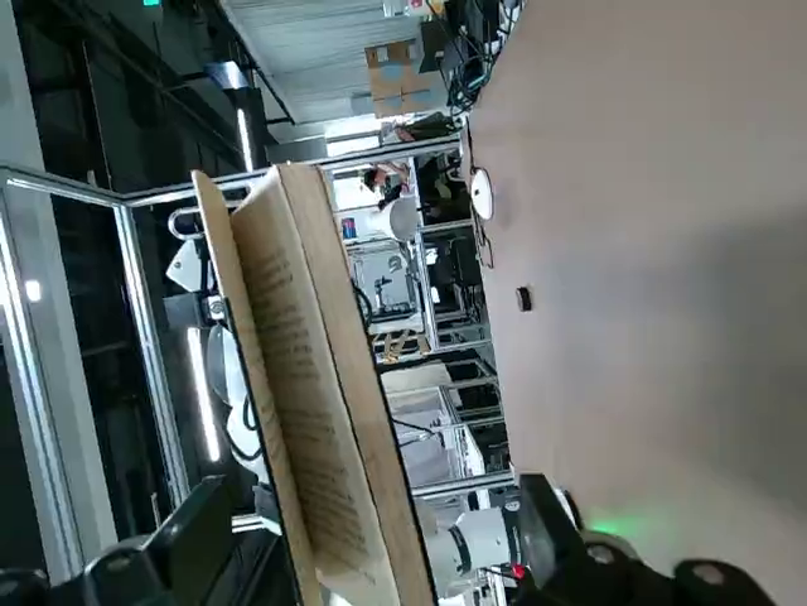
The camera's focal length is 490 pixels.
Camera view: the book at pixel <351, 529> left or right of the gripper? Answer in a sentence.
For the book at pixel <351, 529>, it's left.
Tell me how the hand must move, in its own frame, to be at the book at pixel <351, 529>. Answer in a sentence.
Move the gripper 1.1 cm left, 3.0 cm down and 1.9 cm forward.
